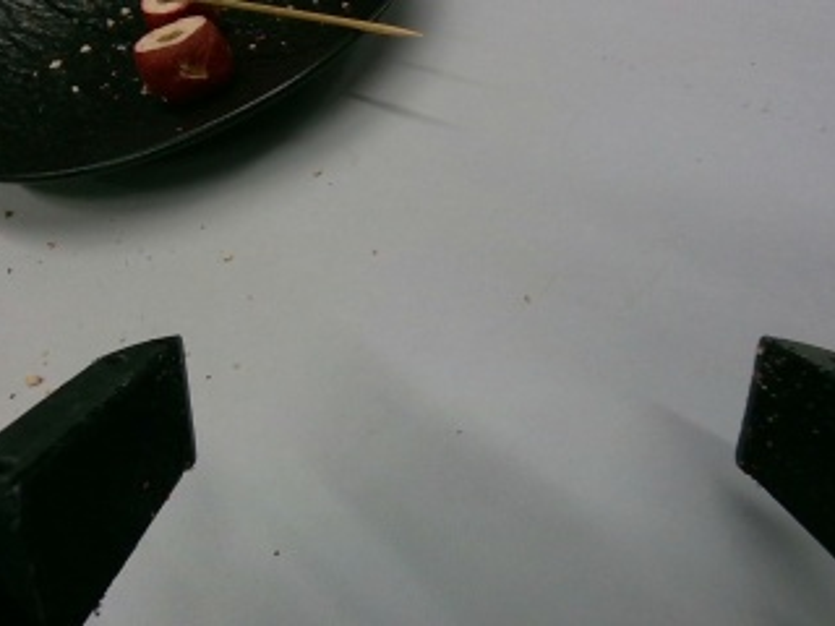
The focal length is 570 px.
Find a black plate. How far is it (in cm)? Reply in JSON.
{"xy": [27, 118], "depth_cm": 21.3}
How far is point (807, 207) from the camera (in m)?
0.132
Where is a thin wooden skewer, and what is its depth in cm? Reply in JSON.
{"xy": [387, 29], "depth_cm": 18.3}
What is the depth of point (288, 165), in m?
0.183
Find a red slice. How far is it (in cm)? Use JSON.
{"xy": [183, 53], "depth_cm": 18.2}
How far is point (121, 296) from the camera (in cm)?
16.5
